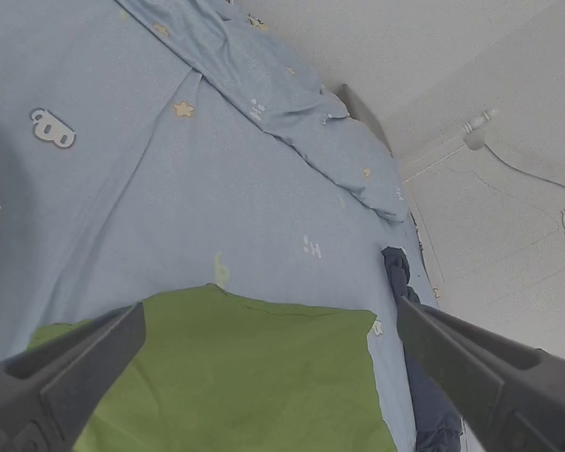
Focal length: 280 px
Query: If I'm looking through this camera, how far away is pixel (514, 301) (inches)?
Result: The camera is 30 in from pixel (514, 301).
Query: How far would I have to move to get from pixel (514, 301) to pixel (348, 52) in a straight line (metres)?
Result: I'd say 1.39 m.
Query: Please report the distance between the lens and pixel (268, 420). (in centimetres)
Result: Maybe 24 cm.
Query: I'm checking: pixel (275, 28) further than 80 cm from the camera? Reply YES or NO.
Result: YES
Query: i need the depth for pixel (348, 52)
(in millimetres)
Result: 1318 mm from the camera.
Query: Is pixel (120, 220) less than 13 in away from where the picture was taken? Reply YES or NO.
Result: YES
